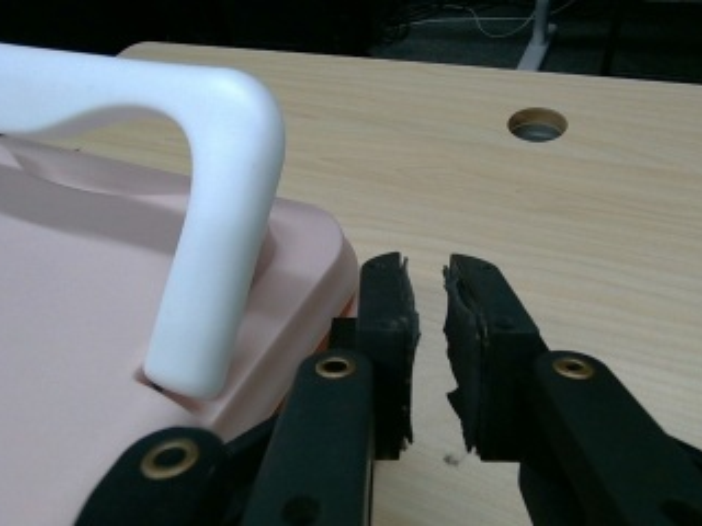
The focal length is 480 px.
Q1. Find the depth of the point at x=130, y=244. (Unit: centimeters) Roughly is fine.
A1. Measured from the camera, the point at x=130, y=244 is 18 cm away.

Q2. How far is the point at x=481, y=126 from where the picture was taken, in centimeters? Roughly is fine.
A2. The camera sees the point at x=481, y=126 at a depth of 41 cm.

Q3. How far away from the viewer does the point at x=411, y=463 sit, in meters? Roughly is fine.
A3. The distance from the camera to the point at x=411, y=463 is 0.25 m.

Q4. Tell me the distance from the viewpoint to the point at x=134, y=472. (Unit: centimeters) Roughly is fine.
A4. From the viewpoint of this photo, the point at x=134, y=472 is 6 cm away.

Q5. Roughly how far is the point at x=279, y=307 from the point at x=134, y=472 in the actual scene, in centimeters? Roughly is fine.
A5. The straight-line distance between the point at x=279, y=307 and the point at x=134, y=472 is 11 cm.

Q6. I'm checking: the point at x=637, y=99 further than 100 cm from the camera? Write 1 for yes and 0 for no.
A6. 0

